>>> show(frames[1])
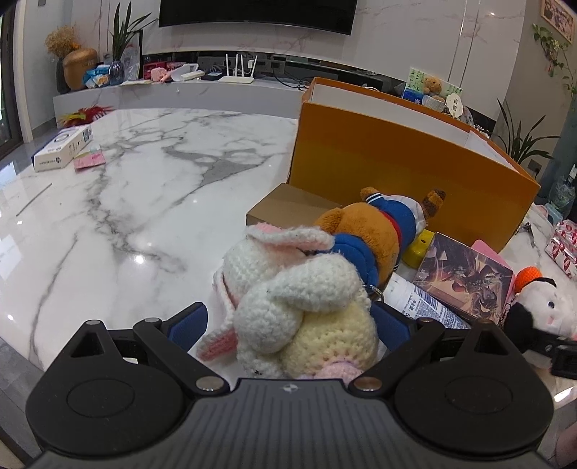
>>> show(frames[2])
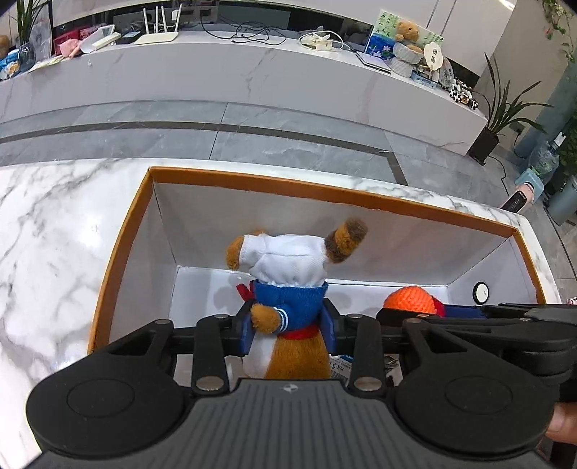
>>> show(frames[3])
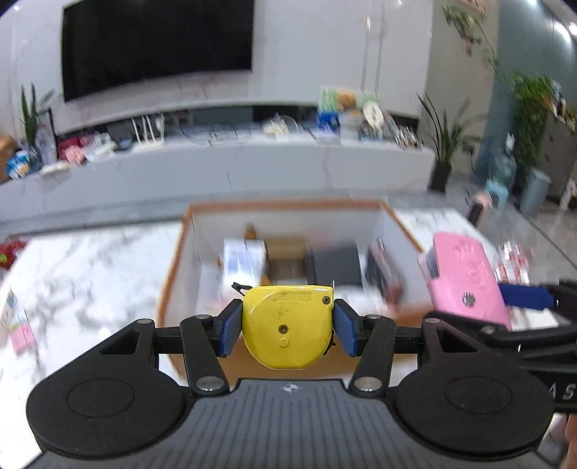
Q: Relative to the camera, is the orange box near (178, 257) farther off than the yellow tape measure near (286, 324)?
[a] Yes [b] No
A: a
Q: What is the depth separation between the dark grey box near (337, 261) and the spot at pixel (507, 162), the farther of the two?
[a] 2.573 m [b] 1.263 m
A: b
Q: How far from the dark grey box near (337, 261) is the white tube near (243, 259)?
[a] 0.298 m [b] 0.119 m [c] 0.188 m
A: b
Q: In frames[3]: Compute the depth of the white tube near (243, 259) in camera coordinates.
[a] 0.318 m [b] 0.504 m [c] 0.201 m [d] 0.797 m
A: a
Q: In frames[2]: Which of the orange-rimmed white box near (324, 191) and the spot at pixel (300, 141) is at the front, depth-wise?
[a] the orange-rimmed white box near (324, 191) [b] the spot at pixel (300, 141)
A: a
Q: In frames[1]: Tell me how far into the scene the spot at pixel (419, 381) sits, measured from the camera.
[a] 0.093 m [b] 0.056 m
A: b
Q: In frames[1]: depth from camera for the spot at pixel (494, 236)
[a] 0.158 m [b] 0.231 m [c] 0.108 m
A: b
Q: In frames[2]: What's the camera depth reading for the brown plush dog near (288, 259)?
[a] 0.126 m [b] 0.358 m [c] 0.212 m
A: a
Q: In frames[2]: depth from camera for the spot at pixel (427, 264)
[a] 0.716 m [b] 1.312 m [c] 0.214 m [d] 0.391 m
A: c
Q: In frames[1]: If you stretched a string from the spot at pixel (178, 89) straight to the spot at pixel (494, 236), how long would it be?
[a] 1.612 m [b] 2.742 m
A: a
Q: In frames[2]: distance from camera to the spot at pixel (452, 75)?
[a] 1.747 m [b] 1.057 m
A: b
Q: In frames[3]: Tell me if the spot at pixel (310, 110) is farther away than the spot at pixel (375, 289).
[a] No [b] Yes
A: b
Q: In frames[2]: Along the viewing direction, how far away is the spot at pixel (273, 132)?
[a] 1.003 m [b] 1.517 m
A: a
